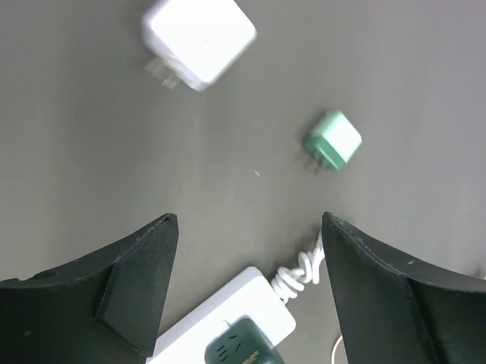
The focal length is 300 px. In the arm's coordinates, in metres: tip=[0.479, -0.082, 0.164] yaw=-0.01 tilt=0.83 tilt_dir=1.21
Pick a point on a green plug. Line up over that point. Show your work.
Green plug: pixel (332, 140)
Where the gripper would land: (199, 189)
Error right in the image ≈ 0.125 m
Error up in the image ≈ 0.044 m
Image right, in the arm's axes = (cos(yaw), sin(yaw)) = (cos(-0.01), sin(-0.01)) = (1.000, -0.010)
Image up, in the arm's axes = (-sin(yaw), cos(yaw)) = (0.010, 1.000)
Move = error right * image right + error up * image up = 0.125 * (1.000, -0.010) + 0.044 * (0.010, 1.000) = (0.125, 0.043) m
New position = tip + move = (0.479, -0.082) + (0.125, 0.043) = (0.604, -0.039) m
Distance to move = sqrt(0.125^2 + 0.043^2) = 0.132 m
Lined up already (within 0.02 m)? 0.132 >= 0.02, so no
